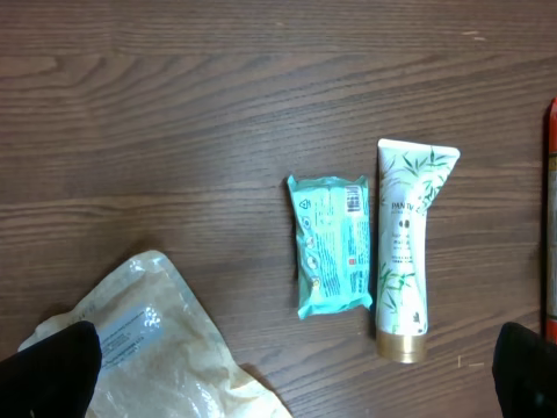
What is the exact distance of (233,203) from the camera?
356 millimetres

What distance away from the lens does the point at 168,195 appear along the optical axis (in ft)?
1.134

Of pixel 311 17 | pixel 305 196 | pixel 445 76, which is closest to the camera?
pixel 305 196

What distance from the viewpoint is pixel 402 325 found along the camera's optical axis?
0.339 meters

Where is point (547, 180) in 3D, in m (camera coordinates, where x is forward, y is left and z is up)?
(0.416, -0.307, 0.032)

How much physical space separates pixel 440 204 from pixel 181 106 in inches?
10.97

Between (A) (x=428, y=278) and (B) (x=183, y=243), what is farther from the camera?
(A) (x=428, y=278)

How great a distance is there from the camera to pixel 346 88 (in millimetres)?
372

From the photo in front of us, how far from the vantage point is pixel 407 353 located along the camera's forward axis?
342mm

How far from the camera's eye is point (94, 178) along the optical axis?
0.335 metres

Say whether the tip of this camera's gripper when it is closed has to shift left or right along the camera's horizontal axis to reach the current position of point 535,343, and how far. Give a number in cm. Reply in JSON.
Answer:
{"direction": "right", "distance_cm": 5.2}

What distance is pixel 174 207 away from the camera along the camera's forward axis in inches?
13.66

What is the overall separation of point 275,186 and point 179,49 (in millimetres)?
152

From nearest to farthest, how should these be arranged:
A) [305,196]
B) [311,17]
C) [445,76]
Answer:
[305,196] → [311,17] → [445,76]

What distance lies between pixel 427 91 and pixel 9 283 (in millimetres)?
432

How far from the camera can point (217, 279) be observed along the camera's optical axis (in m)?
0.355

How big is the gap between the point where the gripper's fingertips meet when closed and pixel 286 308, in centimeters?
27.9

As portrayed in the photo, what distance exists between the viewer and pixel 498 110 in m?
0.402

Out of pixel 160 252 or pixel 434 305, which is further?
pixel 434 305

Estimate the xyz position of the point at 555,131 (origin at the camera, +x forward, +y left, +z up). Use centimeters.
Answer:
(39.1, -29.8, 8.3)

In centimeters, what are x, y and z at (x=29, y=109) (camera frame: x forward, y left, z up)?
(32.4, 21.1, 8.4)

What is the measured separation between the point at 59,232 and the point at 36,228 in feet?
0.061

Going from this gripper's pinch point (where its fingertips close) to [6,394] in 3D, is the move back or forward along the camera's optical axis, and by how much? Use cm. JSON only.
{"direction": "back", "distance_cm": 2.8}

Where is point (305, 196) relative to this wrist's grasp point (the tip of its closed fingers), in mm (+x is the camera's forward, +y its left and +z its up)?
(246, -22, 45)

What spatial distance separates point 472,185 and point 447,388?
22.3 centimetres

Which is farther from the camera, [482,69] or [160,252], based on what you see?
[482,69]

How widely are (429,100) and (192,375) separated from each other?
0.352 metres
